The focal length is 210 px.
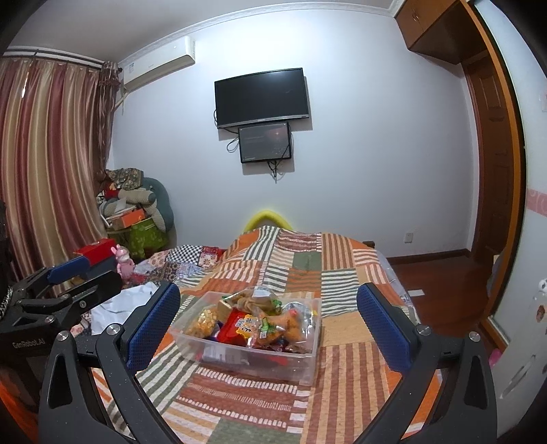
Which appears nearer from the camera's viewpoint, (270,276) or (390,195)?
(270,276)

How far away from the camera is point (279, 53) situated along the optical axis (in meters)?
1.319

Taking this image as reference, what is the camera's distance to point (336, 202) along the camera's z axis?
5.338 ft

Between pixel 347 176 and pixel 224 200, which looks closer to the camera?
pixel 347 176

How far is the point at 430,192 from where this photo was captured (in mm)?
1440

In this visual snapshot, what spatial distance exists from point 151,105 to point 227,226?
1.462 m

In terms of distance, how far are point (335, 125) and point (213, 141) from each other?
1.003 metres

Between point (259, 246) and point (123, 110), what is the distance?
7.250 ft

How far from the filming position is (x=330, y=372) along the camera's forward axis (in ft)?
0.901

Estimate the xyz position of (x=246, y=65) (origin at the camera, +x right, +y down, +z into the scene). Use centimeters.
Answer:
(-17.7, -135.3, 139.3)

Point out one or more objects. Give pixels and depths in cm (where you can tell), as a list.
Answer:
- smaller screen (265, 143): 150.2 cm
- dark television (261, 97): 140.6 cm
- striped curtain (44, 170)

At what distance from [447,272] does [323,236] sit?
1479 millimetres

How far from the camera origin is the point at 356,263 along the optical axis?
0.707 m

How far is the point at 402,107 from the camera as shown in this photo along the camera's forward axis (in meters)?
1.281

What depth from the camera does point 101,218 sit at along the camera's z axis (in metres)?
1.503

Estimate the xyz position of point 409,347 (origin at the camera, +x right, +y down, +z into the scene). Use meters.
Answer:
(0.055, 0.047, 0.059)

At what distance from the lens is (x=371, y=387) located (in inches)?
8.78
